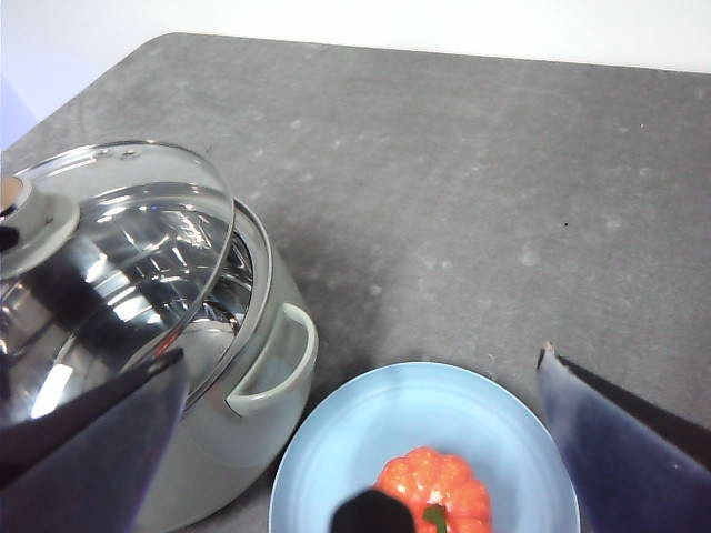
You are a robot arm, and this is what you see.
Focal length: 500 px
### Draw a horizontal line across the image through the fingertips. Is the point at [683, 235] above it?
Yes.

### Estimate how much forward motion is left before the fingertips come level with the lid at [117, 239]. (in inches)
For the fingertips to be even with the lid at [117, 239], the arm must advance 11.1in.

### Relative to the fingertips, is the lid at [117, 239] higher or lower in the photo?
In the photo, the lid at [117, 239] appears higher than the fingertips.

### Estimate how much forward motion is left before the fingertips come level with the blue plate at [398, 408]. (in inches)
For the fingertips to be even with the blue plate at [398, 408], the arm must advance 8.2in.

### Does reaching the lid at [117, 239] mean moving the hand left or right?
To reach the lid at [117, 239], the hand has to go left.

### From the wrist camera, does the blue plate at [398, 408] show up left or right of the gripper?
In this image, the blue plate at [398, 408] sits on the gripper's right.

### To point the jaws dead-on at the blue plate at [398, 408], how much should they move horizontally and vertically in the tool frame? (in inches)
Aligning the claw with the blue plate at [398, 408] in the gripper frame takes 1.1in right and 6.9in down.

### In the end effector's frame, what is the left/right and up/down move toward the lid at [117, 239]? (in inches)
The sideways and vertical offset from the gripper's axis to the lid at [117, 239] is 8.0in left and 2.3in down.

